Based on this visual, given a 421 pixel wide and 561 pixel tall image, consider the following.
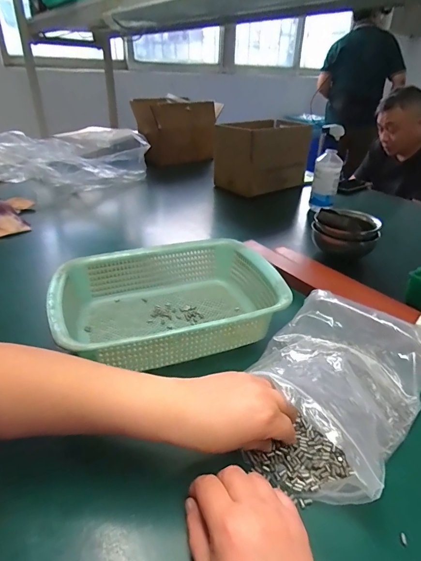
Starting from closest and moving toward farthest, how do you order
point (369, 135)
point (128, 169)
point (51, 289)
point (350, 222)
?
point (51, 289) < point (350, 222) < point (128, 169) < point (369, 135)

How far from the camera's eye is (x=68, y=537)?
11.15 inches

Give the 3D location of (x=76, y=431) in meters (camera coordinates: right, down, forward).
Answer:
(-0.111, 0.126, 0.295)

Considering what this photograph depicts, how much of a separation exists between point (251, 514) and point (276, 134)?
0.964 metres

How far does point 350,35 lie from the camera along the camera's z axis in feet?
6.619

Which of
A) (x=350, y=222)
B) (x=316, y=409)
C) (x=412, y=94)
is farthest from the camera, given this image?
(x=412, y=94)

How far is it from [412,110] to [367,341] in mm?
1266

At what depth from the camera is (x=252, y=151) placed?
100.1cm

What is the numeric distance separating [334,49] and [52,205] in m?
1.944

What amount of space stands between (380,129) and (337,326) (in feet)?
4.290

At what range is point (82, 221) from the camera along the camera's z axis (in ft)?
3.871

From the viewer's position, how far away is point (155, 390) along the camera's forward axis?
29.1 centimetres

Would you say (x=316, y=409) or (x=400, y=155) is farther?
(x=400, y=155)

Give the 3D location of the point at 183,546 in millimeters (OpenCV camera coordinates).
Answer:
(-21, 208, 277)

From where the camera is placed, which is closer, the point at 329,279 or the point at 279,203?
the point at 329,279

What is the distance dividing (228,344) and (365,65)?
89.61 inches

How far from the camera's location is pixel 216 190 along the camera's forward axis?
118.3 centimetres

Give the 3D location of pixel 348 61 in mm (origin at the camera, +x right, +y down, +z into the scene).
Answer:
(815, -1295, 2093)

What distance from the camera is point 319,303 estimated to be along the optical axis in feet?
1.542

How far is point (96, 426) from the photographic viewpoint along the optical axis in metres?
0.289

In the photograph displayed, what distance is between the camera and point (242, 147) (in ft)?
3.328

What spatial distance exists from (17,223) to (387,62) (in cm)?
218.8
